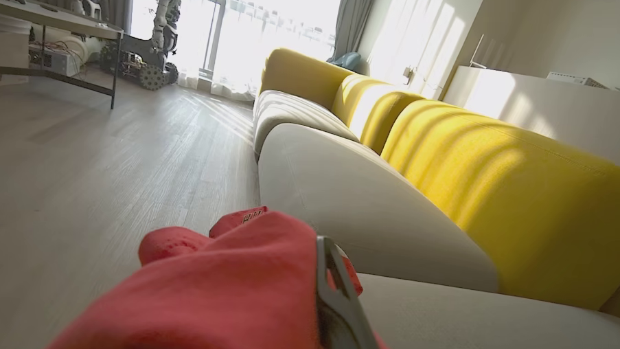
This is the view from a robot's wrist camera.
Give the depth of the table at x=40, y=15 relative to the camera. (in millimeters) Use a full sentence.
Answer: The z-distance from the camera to the table at x=40, y=15 is 1720 millimeters.
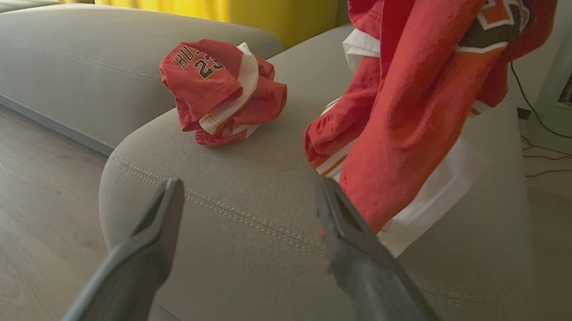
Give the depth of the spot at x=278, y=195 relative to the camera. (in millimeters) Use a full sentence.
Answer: The z-distance from the camera to the spot at x=278, y=195 is 405 millimeters.
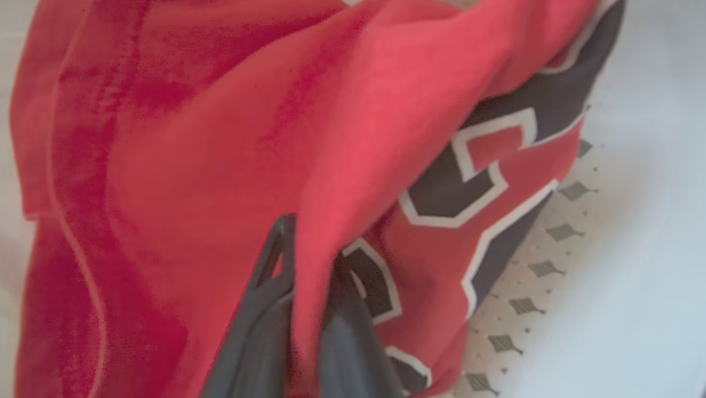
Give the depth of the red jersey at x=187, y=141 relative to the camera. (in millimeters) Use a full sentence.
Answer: The z-distance from the camera to the red jersey at x=187, y=141 is 115 millimeters.
